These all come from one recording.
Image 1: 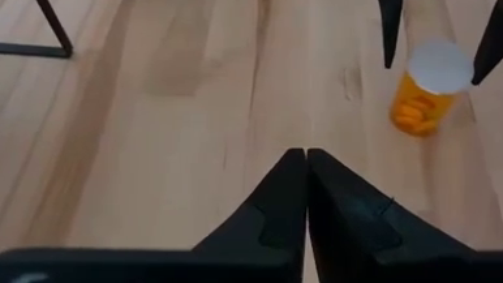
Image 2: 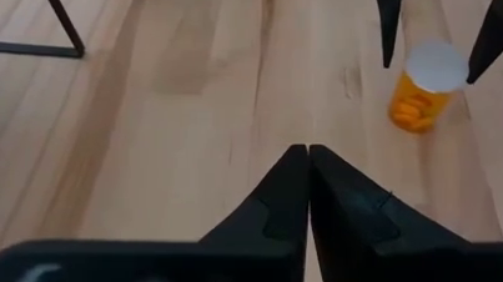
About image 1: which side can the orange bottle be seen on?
Right

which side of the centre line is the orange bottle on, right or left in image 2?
Right

